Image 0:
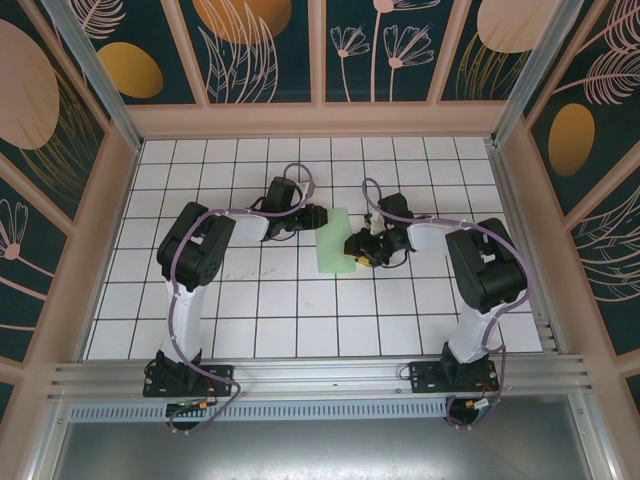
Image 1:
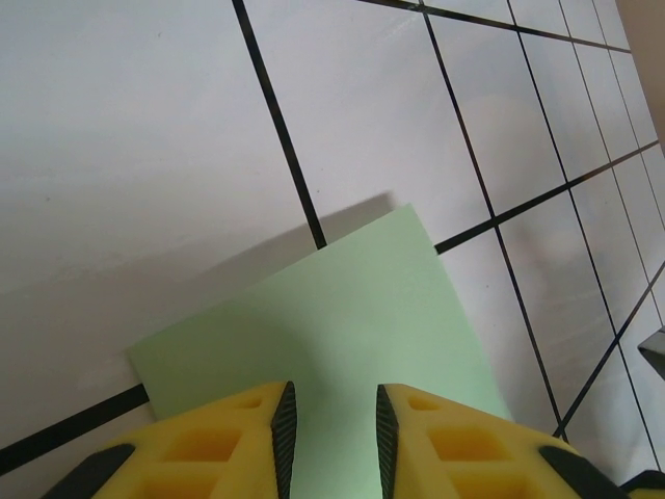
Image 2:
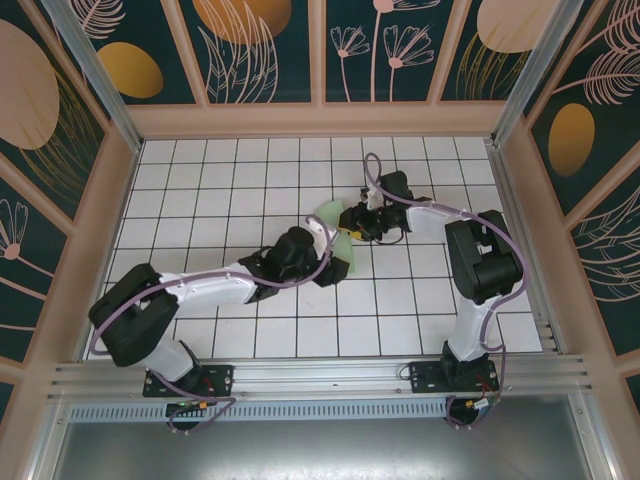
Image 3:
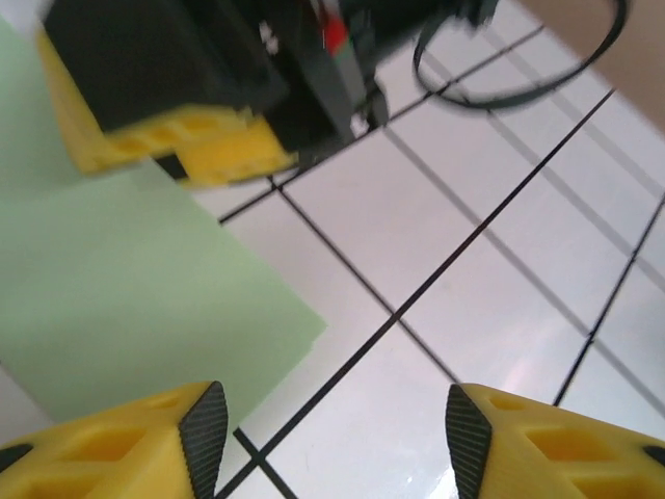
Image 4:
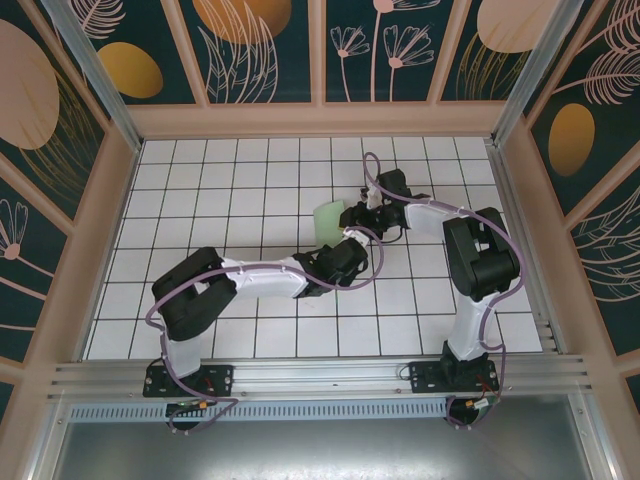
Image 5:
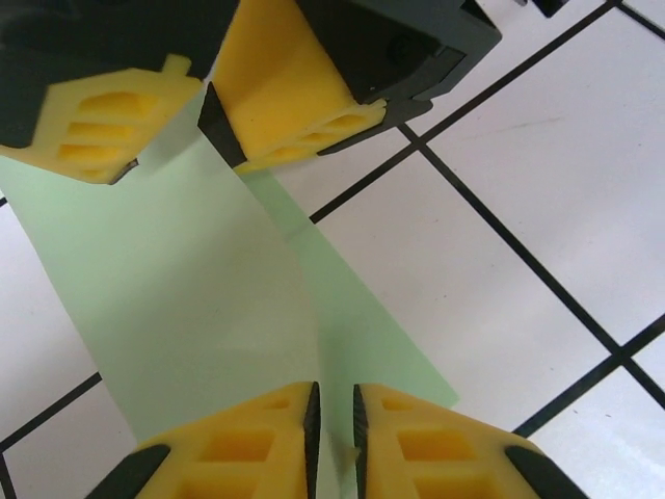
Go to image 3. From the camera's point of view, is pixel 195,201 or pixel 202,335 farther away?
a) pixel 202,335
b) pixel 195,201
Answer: b) pixel 195,201
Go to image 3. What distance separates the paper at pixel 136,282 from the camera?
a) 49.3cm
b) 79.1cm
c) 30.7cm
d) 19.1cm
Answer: d) 19.1cm
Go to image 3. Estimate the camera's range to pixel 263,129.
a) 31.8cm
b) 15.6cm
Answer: b) 15.6cm
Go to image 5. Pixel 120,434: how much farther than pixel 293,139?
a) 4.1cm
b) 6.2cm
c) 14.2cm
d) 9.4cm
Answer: a) 4.1cm
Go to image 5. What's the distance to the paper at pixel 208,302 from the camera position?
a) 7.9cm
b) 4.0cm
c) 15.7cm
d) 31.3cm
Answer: c) 15.7cm
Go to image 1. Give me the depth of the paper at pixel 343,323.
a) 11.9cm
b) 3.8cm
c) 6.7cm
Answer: a) 11.9cm
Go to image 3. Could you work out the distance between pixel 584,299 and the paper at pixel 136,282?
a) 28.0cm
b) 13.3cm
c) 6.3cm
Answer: a) 28.0cm
